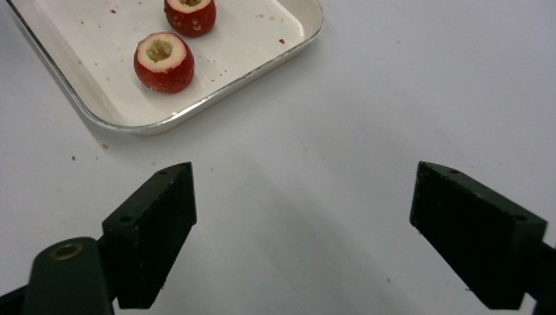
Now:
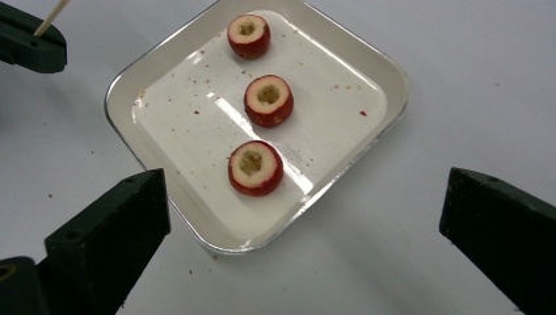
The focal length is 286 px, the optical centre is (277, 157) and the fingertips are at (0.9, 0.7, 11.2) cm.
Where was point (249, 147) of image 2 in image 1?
[160, 37]
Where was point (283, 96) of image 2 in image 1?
[205, 1]
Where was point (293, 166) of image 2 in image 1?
[205, 73]
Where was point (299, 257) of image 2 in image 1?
[197, 154]
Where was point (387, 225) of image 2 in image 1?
[288, 136]
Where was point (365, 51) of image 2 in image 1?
out of view
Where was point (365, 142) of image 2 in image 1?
[277, 58]
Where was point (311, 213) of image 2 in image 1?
[217, 117]
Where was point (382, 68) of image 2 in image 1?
[303, 3]
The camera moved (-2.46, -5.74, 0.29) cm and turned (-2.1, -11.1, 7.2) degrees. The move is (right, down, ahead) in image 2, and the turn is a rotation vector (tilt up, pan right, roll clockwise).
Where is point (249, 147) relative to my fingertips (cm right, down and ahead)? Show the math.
Same point in image 1: (160, 37)
Lens distortion: small
With the camera's turn undone = (160, 37) rotated by (2.1, 11.1, -7.2) degrees = (206, 44)
Disparity in y = 44 - 147 = -103 px
Pixels from centre = 44 - 157 = -113 px
Depth = (focal length * move down - pixels from centre * move ahead) / disparity = (286 * (-5.74) - (-113) * 0.29) / (-103) = (-1641.64 - (-32.77)) / (-103) = -1608.87 / (-103) = 15.6 cm
Right of the camera = (x - centre x) * depth / focal length = (249 - 277) * 15.6 / 286 = -1.5 cm
Down from the camera = (y - centre y) * depth / focal length = (147 - 157) * 15.6 / 286 = -0.5 cm
Offset = (right, down, depth) - fingertips = (-1.5, -0.5, 15.6) - (0.9, 0.7, 11.2) = (-2.4, -1.2, 4.4) cm
Would the fingertips close on that exact spot? no
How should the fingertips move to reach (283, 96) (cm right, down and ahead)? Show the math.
Same point in image 1: (205, 1)
Lens distortion: small
With the camera's turn undone = (205, 1) rotated by (2.1, 11.1, -7.2) degrees = (242, 0)
Disparity in y = 0 - 96 = -96 px
Pixels from centre = 0 - 157 = -157 px
Depth = (focal length * move down - pixels from centre * move ahead) / disparity = (286 * (-5.74) - (-157) * 0.29) / (-96) = (-1641.64 - (-45.53)) / (-96) = -1596.11 / (-96) = 16.6 cm
Right of the camera = (x - centre x) * depth / focal length = (283 - 277) * 16.6 / 286 = 0.3 cm
Down from the camera = (y - centre y) * depth / focal length = (96 - 157) * 16.6 / 286 = -3.5 cm
Offset = (right, down, depth) - fingertips = (0.3, -3.5, 16.6) - (0.9, 0.7, 11.2) = (-0.6, -4.2, 5.4) cm
Would the fingertips close on that exact spot? no
